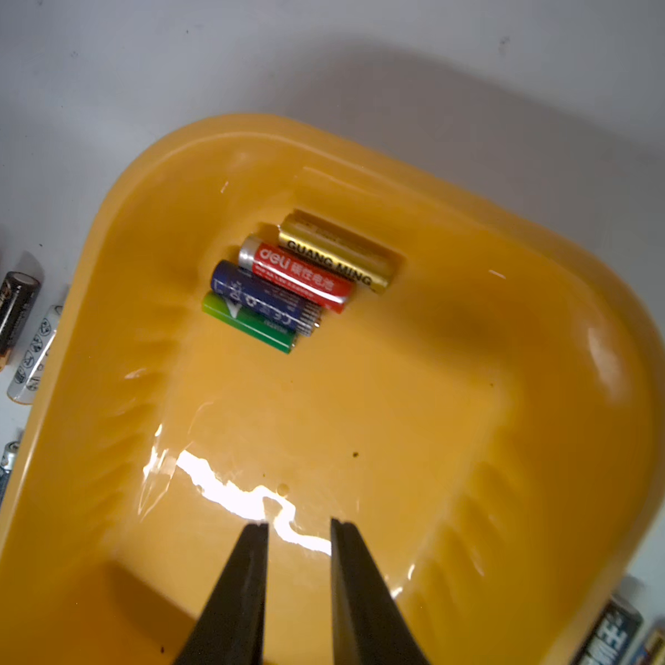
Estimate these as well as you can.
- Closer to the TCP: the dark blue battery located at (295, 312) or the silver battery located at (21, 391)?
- the dark blue battery
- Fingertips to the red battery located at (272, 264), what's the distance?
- 92 mm
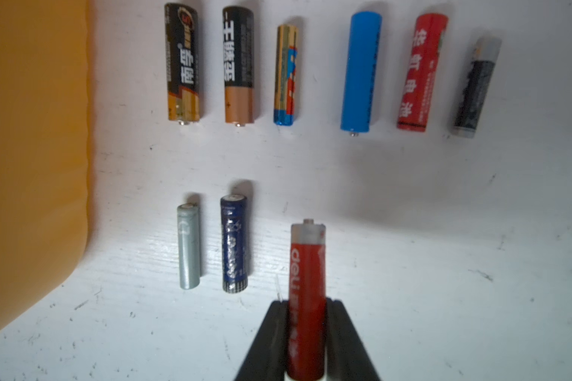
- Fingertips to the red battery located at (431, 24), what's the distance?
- 122 mm
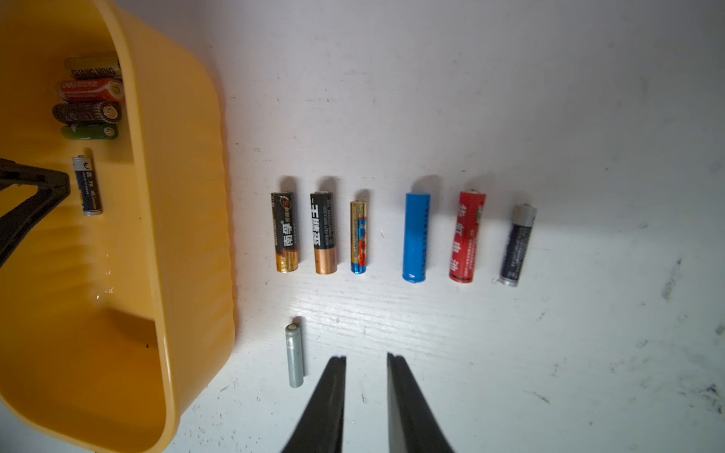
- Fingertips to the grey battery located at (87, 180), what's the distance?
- 249 mm
